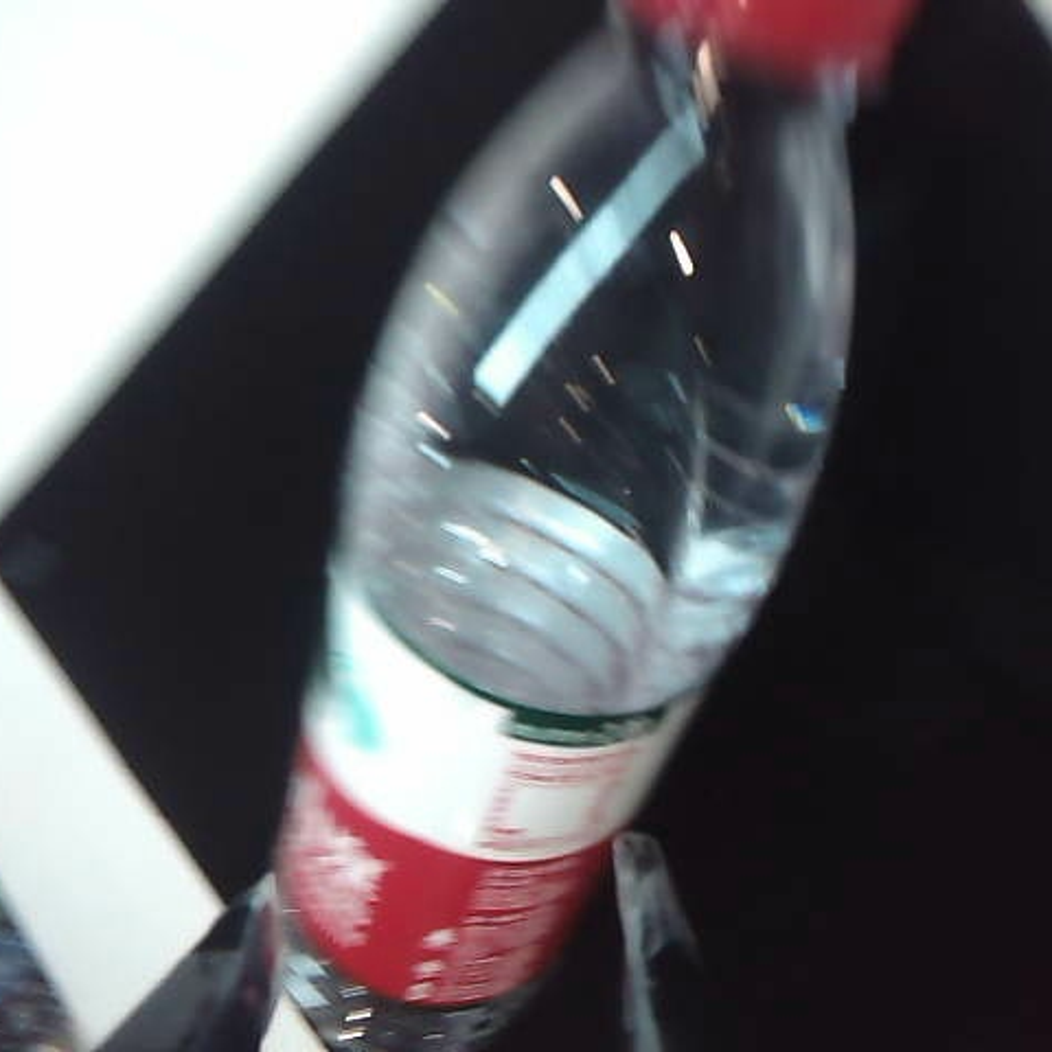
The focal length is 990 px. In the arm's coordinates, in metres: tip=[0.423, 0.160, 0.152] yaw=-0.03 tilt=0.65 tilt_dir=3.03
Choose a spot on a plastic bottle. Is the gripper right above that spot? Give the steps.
Plastic bottle: at (603, 389)
Going straight down, the gripper lands at: (861, 521)
Offset right in the picture ≈ -0.021 m
Offset up in the picture ≈ 0.032 m
Picture right, in the arm's axes = (cos(yaw), sin(yaw)) = (cos(-0.03), sin(-0.03)) = (1.000, -0.030)
Picture up, in the arm's axes = (-sin(yaw), cos(yaw)) = (0.030, 1.000)
Move = offset right × picture right + offset up × picture up = -0.021 × (1.000, -0.030) + 0.032 × (0.030, 1.000) = (-0.020, 0.033) m
Goal = tip + move = (0.423, 0.160) + (-0.020, 0.033) = (0.403, 0.193) m
Distance to move = √((-0.020)² + 0.033²) = 0.039 m
Lined up (within 0.02 m)? 0.039 ≥ 0.02, so no
